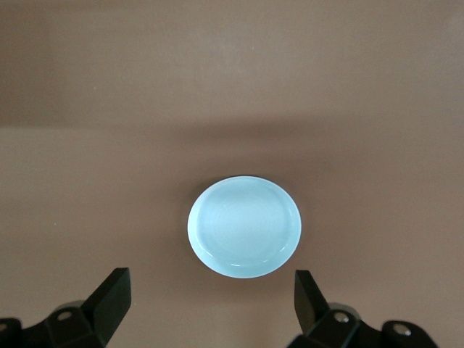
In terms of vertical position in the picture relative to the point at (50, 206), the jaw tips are further down.
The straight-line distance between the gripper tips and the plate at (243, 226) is 31.1 cm.
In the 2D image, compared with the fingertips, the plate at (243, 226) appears higher.
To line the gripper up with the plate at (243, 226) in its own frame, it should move 3.1 cm right and 6.2 cm down.
